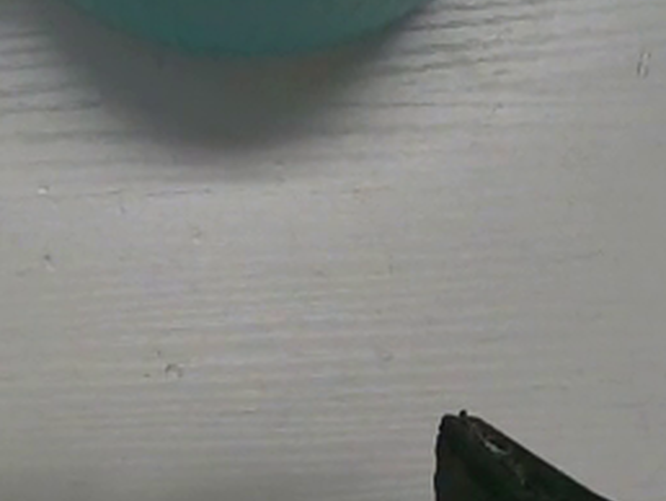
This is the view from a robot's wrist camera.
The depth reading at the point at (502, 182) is 27 cm.
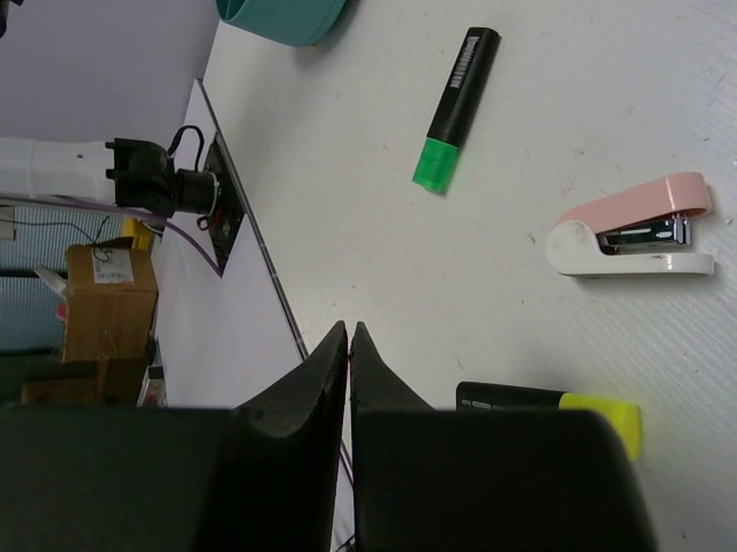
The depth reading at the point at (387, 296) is 36 cm.
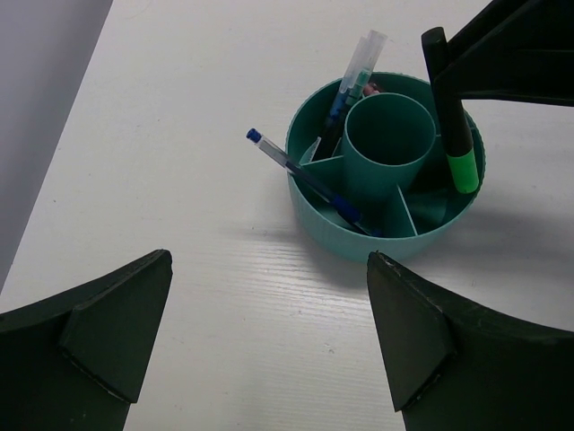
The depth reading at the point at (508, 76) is 18 cm.
